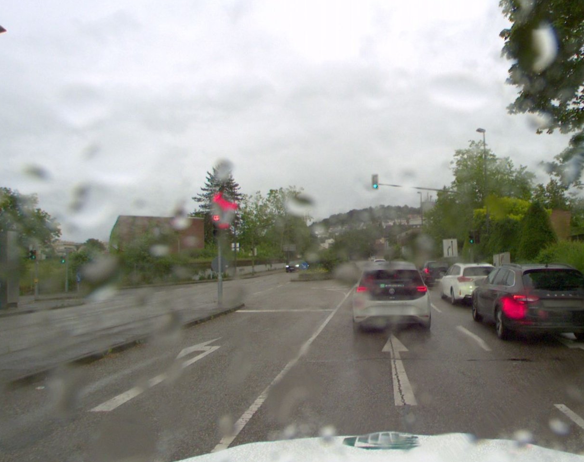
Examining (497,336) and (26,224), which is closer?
(497,336)

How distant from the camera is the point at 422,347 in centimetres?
792

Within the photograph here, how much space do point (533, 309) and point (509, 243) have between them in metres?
21.2

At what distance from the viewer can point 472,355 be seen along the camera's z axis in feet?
23.1

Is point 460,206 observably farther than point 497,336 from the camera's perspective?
Yes

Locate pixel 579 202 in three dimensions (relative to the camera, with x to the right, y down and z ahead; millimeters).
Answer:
(48484, -4929, 71369)

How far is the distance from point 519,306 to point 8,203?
8203 centimetres

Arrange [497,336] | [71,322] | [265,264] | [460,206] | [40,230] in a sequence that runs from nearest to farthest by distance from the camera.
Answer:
1. [497,336]
2. [71,322]
3. [460,206]
4. [265,264]
5. [40,230]

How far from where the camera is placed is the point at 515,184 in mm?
53928

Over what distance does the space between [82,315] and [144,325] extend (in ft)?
20.8

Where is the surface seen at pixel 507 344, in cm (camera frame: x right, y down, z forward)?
(384, 199, 764)

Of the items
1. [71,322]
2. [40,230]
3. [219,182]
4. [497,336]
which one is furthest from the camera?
[219,182]

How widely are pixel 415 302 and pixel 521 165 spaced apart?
168 ft

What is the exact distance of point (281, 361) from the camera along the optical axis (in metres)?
7.26

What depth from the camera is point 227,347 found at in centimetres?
875

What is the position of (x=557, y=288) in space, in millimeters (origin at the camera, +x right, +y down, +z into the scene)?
(4632, 965, 7381)

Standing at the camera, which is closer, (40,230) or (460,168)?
(460,168)

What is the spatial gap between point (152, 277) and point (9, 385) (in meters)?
38.2

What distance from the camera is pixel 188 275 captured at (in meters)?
46.0

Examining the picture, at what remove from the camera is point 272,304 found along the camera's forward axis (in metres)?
17.8

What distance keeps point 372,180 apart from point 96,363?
920 inches

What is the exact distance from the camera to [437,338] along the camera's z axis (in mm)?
9087

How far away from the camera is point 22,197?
3055 inches
